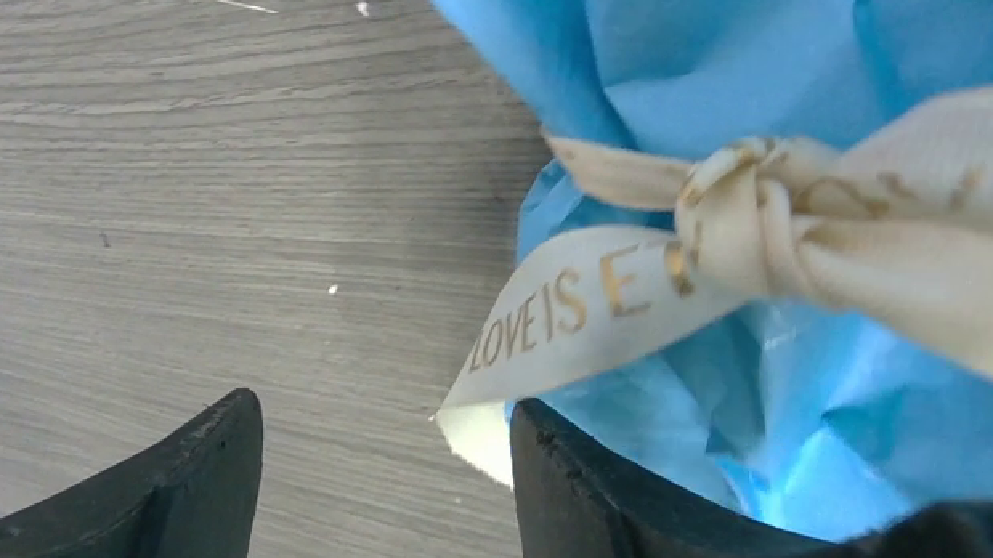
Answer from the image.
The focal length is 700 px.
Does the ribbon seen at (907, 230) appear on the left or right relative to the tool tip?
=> My answer: right.
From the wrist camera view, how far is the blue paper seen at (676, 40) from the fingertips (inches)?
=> The blue paper seen at (676, 40) is 3.6 in away.
